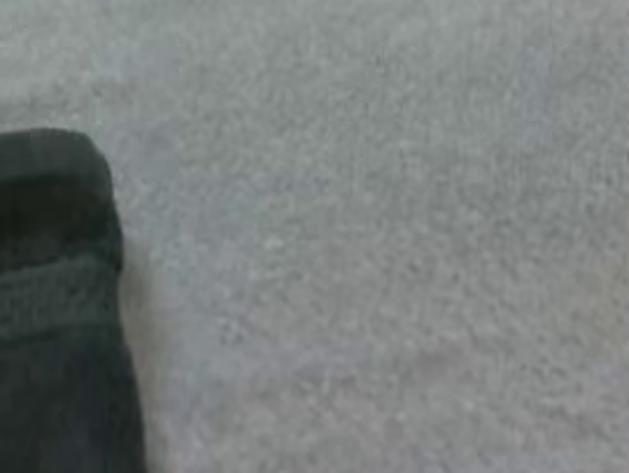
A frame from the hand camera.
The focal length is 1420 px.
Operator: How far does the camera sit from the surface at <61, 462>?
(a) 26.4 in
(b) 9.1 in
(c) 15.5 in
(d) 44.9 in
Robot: (c) 15.5 in
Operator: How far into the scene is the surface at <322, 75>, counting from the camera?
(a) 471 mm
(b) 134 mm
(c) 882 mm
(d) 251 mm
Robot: (a) 471 mm
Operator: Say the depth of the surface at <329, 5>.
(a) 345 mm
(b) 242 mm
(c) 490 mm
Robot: (c) 490 mm
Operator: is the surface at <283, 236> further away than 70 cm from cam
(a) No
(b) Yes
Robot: (a) No
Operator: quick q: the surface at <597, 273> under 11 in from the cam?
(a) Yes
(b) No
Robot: (b) No
